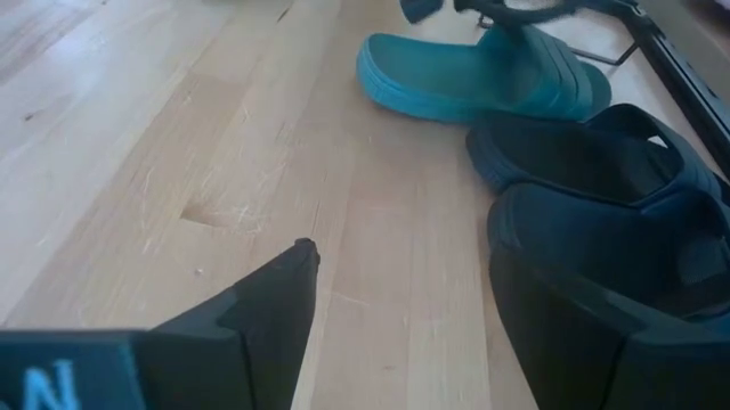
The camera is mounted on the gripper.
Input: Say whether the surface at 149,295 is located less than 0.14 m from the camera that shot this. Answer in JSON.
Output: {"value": false}
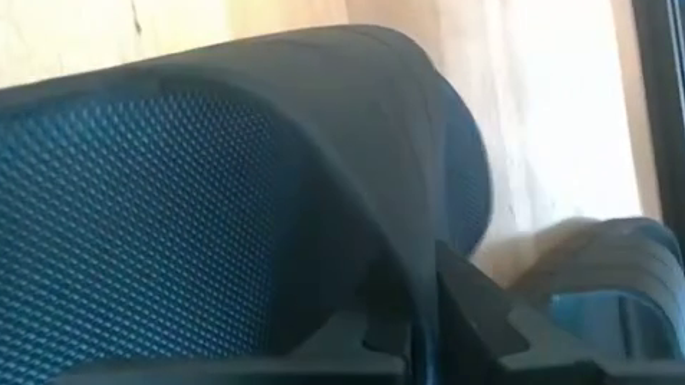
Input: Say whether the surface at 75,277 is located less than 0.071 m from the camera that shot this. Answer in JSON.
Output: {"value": false}
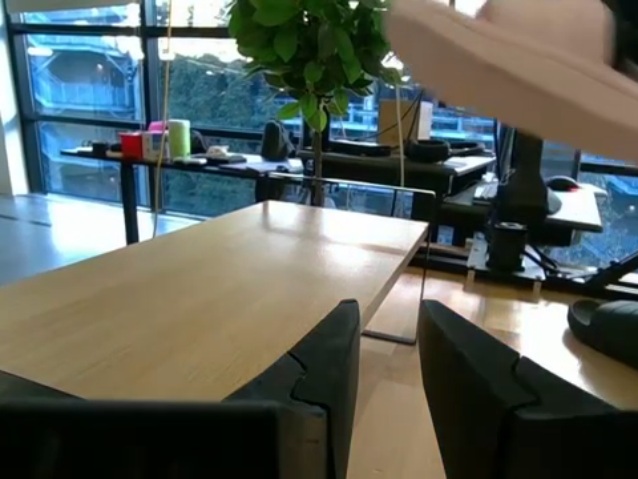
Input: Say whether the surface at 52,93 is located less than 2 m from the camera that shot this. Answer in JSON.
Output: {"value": false}
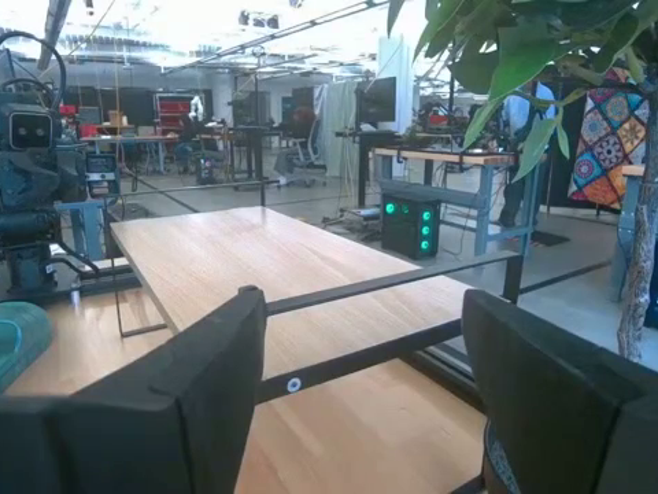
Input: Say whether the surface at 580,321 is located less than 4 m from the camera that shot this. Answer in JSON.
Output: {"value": true}
